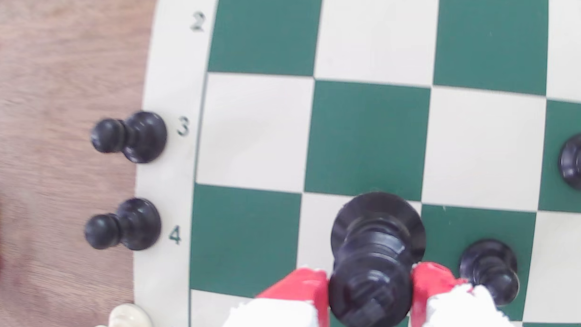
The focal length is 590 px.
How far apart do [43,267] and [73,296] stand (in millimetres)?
18

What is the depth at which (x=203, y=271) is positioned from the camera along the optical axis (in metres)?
0.192

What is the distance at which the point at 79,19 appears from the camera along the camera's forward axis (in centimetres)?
20.5

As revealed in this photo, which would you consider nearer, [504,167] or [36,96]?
[504,167]

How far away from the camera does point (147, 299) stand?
0.197m

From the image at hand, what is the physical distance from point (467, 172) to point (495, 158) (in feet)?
0.033

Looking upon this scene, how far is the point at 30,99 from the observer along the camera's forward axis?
210mm

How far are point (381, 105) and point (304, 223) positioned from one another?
0.146 feet

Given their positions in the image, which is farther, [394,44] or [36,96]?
[36,96]

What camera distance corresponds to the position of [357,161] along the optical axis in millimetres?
182

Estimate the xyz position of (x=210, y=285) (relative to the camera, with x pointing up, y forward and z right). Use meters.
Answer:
(-0.041, 0.192, -0.028)

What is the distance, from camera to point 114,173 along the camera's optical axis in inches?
7.88

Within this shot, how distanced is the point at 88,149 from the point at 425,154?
0.120 metres

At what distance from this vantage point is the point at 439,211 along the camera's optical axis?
176mm

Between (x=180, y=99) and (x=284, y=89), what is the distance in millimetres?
37

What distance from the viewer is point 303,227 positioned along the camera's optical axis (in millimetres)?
185

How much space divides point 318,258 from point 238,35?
0.256ft

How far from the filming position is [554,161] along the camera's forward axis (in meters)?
0.169

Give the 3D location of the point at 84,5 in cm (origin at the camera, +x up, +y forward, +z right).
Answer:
(6.1, 20.4, -8.2)

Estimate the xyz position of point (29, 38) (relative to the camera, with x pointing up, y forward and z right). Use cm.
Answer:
(5.2, 21.0, -11.1)
